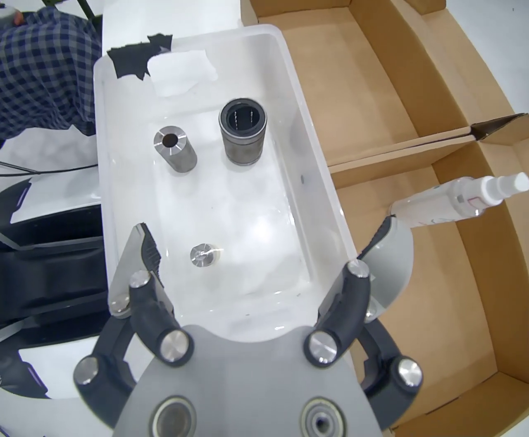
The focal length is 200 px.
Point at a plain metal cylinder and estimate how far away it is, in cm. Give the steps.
Position in the image: (171, 143)
Edge pixels: (164, 159), (188, 139)
Span in the image = √((188 − 164)² + (159 − 139)²) = 31 px
Physical span ≈ 3.6 cm
Distance from the camera = focal length × physical span ÷ span in the image = 200 × 3.6 ÷ 31 = 23.2 cm
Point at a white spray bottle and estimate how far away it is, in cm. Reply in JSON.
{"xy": [463, 198], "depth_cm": 16.3}
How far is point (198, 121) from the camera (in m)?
0.284
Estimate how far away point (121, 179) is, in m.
0.190
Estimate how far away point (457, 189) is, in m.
0.170
